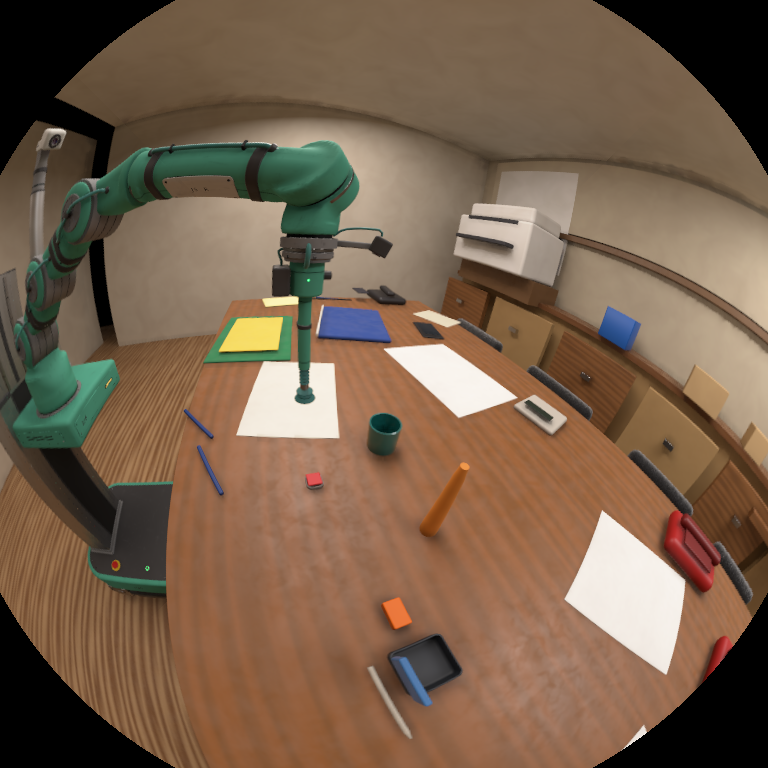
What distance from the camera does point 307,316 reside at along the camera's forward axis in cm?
31.9

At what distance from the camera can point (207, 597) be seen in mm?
251

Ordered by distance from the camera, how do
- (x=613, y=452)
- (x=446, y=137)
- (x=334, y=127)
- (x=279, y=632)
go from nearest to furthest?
(x=279, y=632) < (x=613, y=452) < (x=334, y=127) < (x=446, y=137)

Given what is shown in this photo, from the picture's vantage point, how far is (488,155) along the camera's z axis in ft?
8.012

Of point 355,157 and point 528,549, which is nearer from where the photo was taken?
point 528,549

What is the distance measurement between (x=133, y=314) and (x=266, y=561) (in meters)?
3.450

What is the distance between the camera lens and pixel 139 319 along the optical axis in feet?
6.937

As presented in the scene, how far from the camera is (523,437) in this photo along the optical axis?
73.5 centimetres

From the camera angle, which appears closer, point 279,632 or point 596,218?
point 279,632

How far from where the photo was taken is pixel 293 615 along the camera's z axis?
0.896 feet

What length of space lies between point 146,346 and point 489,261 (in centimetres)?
392.8

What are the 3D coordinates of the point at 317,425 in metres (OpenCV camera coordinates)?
(-0.170, 0.106, 0.652)

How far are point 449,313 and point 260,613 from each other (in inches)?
137.25

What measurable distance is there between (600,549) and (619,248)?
2578mm

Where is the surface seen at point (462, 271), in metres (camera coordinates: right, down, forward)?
(0.942, -1.350, 2.869)

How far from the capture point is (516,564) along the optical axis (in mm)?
385

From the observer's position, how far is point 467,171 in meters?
2.665

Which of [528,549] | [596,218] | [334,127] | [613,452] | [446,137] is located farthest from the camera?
[446,137]

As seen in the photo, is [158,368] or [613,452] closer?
[613,452]

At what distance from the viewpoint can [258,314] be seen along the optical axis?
1288 mm

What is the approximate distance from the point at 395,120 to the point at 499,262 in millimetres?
2158

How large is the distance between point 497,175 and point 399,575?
413.3 centimetres

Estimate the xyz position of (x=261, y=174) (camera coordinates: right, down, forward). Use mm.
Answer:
(-129, -220, 194)
